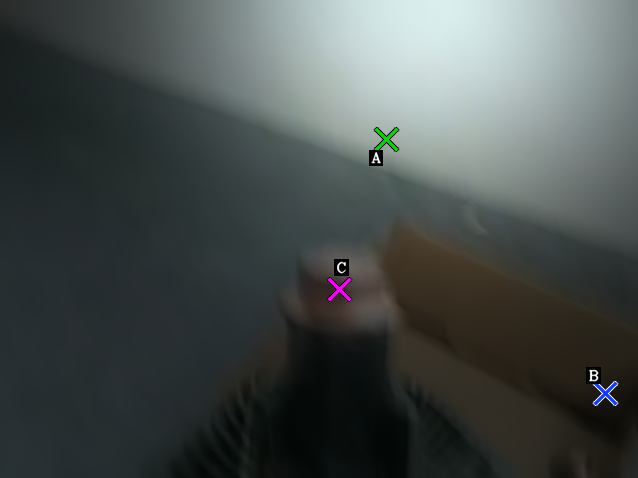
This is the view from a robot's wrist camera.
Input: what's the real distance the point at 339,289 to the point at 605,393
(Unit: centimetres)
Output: 25.4 centimetres
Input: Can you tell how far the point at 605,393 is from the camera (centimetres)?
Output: 29.9 centimetres
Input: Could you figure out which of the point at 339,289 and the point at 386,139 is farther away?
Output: The point at 386,139
